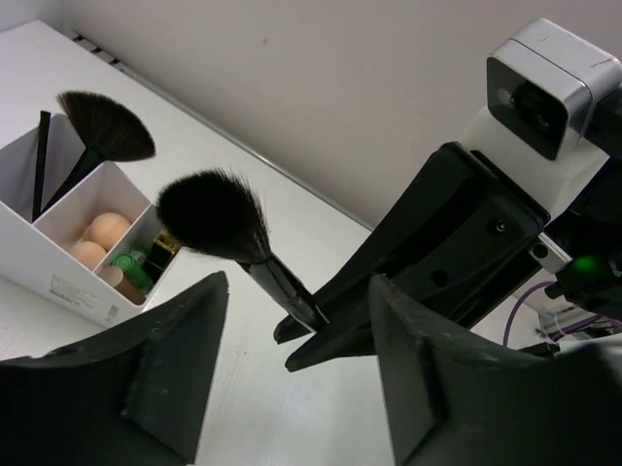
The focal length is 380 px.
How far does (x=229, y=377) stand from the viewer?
410mm

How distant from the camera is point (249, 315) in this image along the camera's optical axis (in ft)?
1.525

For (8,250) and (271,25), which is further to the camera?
(271,25)

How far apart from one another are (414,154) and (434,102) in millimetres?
94

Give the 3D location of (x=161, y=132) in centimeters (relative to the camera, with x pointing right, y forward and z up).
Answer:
(-22.3, 55.2, 14.7)

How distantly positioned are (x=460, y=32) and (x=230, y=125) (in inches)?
15.20

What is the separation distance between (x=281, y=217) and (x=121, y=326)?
19.50 inches

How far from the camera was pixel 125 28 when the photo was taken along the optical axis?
585 millimetres

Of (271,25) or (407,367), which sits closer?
(407,367)

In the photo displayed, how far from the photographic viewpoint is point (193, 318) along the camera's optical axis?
106mm

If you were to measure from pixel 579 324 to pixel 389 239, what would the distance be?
0.756 meters

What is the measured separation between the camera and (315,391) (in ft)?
1.488

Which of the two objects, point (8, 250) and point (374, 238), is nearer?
point (374, 238)

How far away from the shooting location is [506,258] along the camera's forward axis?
16.2cm

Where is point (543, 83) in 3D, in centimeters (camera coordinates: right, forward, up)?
(8.2, 13.6, 5.4)

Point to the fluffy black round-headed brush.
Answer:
(209, 216)

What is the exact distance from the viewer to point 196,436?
0.111 meters

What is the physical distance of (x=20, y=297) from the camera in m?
0.348
